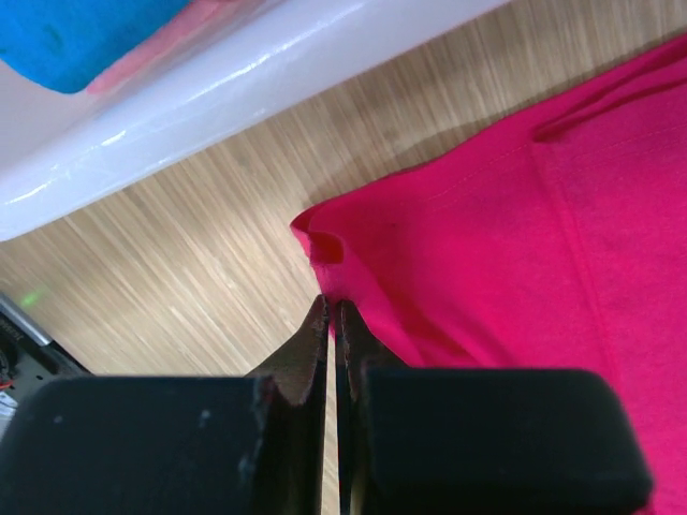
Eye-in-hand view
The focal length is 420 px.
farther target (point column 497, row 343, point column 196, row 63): point column 497, row 343
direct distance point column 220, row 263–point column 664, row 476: 11.8 in
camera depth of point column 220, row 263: 9.3 in
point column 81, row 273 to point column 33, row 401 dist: 10.5 in
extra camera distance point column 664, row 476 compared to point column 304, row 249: 1.7 in
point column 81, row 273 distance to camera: 10.3 in
